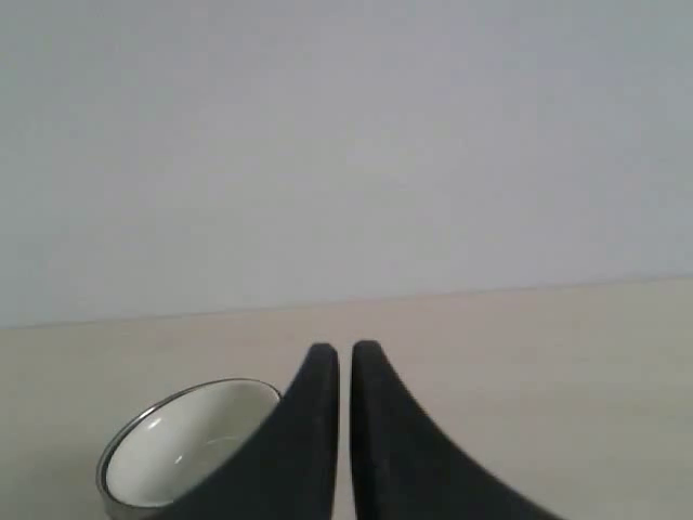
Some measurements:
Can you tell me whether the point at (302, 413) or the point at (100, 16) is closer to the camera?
the point at (302, 413)
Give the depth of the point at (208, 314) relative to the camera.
approximately 0.82 metres
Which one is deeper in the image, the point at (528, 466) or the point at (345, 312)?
the point at (345, 312)
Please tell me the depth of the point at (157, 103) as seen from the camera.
approximately 0.69 metres
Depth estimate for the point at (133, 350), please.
approximately 0.75 metres
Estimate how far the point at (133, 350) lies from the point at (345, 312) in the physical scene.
approximately 0.30 metres
